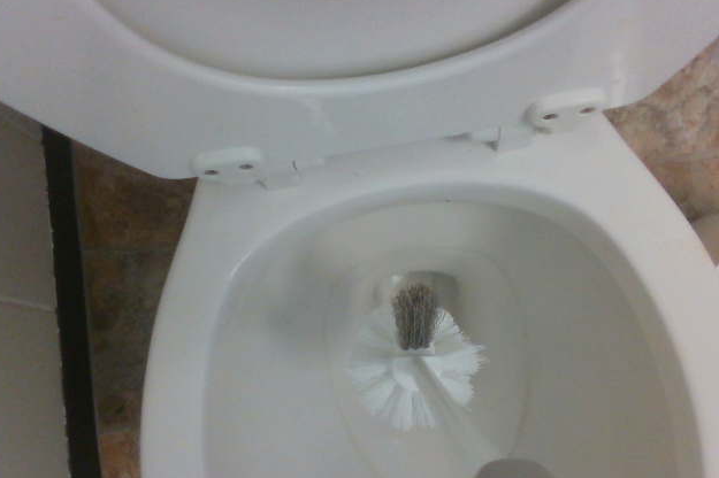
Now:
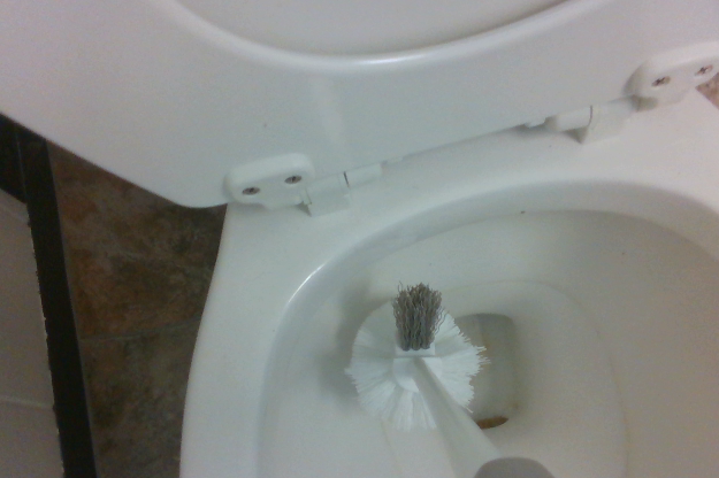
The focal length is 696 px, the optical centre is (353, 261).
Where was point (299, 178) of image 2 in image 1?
[251, 166]
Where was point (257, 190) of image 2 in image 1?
[216, 172]
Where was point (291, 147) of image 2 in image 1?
[244, 143]
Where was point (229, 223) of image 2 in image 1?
[198, 191]
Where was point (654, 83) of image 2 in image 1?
[544, 117]
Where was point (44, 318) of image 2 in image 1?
[51, 230]
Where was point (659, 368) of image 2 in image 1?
[558, 336]
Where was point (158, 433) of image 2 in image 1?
[146, 339]
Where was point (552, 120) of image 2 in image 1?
[468, 134]
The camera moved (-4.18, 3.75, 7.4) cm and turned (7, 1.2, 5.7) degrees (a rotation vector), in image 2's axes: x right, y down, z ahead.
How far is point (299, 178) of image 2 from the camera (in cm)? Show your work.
Same point in image 1: (251, 166)
Lens distortion: small
Corrected for the turn = (251, 166) rotated by (-7, -1.2, -5.7) degrees = (232, 263)
Shift in y = 263 - 178 = 85 px
Pixels from centre = 263 - 261 = 2 px
Depth = (focal length * move down - pixels from centre * move ahead) / shift = (696 * 3.75 - 2 * 7.4) / 85 = (2610 - 14.8) / 85 = 2595.2 / 85 = 30.5 cm
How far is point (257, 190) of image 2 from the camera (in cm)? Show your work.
Same point in image 1: (216, 172)
Lens distortion: small
Corrected for the turn = (216, 172) rotated by (-7, -1.2, -5.7) degrees = (198, 272)
Shift in y = 272 - 190 = 82 px
Pixels from centre = 272 - 261 = 11 px
Depth = (focal length * move down - pixels from centre * move ahead) / shift = (696 * 3.75 - 11 * 7.4) / 82 = (2610 - 81.4) / 82 = 2528.6 / 82 = 30.8 cm
